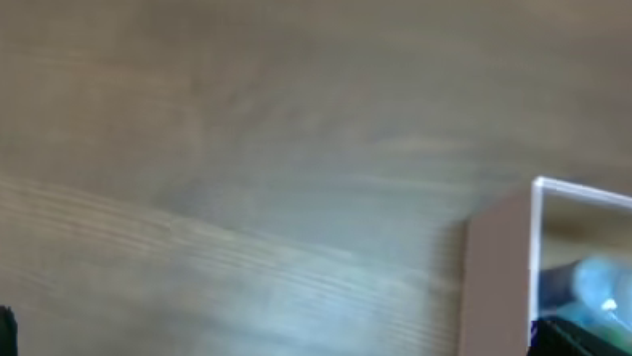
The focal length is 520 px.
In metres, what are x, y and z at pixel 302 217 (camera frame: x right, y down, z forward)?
(-0.012, 0.032, 0.431)

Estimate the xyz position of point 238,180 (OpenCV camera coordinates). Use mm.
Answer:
(-66, 2, 431)

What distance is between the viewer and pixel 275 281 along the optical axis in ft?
1.35

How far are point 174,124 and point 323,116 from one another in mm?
131

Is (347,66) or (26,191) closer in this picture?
(26,191)

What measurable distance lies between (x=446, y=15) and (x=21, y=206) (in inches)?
16.87

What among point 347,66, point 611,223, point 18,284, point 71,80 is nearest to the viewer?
point 18,284

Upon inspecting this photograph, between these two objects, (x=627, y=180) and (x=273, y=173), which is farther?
(x=627, y=180)

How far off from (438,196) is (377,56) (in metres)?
0.14

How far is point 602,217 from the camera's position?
392 millimetres

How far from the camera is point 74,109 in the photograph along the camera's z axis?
16.71 inches

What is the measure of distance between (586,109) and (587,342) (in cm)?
49.4

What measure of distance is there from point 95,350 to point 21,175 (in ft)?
0.49

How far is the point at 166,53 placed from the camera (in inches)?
17.98

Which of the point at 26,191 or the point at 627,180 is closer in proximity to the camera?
the point at 26,191

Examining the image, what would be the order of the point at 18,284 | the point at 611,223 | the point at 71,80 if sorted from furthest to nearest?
the point at 71,80 → the point at 611,223 → the point at 18,284

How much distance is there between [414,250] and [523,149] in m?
0.15

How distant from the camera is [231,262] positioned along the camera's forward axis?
16.11 inches

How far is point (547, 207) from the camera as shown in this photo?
395 millimetres

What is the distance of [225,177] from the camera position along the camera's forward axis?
1.412 feet

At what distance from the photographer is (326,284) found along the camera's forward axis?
0.42 m

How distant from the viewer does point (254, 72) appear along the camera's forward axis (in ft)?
1.53

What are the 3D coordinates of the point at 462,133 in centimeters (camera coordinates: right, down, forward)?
(13.3, -4.1, 48.5)
